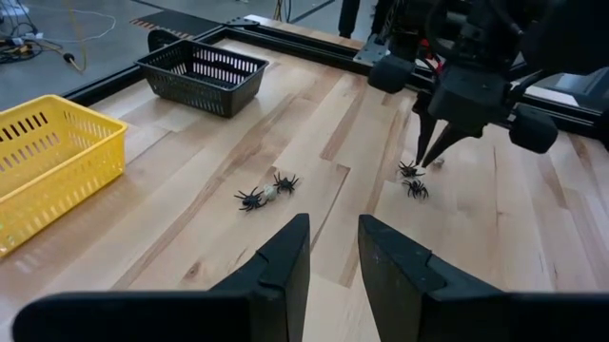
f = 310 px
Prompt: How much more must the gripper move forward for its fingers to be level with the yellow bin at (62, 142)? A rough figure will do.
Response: For the fingertips to be even with the yellow bin, the arm must advance 24 cm.

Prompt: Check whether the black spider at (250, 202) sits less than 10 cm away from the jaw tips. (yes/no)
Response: No

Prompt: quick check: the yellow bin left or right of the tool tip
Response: To grasp the yellow bin, the jaws have to slide left.

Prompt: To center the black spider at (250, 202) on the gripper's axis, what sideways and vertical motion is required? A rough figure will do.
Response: The sideways and vertical offset from the gripper's axis to the black spider at (250, 202) is 7 cm left and 8 cm down.

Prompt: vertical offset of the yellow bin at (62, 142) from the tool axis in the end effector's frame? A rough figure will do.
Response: For the arm to point straight at the yellow bin at (62, 142), its up/down shift in the tool frame is 3 cm down.

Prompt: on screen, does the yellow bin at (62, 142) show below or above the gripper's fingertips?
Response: In the image, the yellow bin at (62, 142) is above the gripper's fingertips.

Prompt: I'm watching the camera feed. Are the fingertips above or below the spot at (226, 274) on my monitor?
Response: In the image, the fingertips are above the spot at (226, 274).

